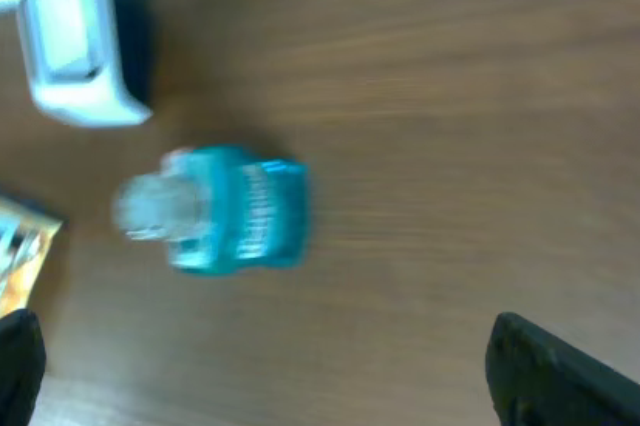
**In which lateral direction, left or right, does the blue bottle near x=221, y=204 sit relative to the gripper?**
Going by the photo, left.

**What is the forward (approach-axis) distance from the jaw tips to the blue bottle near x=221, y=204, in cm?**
16.8 cm ahead.

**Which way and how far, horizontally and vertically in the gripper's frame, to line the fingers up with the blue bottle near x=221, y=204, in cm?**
Move the gripper 2.4 cm left and 6.8 cm down.

